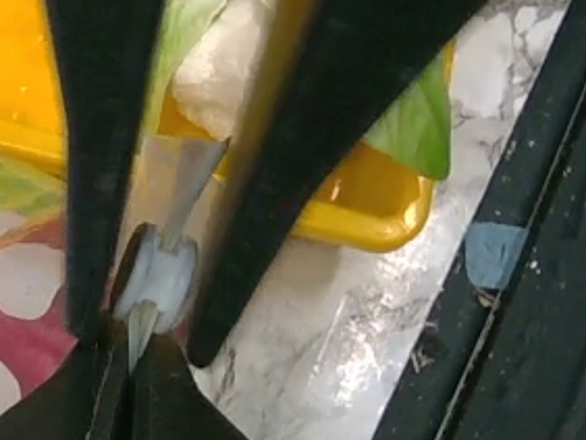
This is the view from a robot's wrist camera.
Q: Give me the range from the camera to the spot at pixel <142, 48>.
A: 8.7 cm
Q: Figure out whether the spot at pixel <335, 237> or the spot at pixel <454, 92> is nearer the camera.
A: the spot at pixel <335, 237>
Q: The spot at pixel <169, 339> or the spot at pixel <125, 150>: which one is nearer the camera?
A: the spot at pixel <125, 150>
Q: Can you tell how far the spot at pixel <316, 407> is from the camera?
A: 35.7 cm
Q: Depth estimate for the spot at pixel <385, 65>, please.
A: 8.9 cm
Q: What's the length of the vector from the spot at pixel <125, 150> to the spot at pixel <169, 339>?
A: 4.1 cm
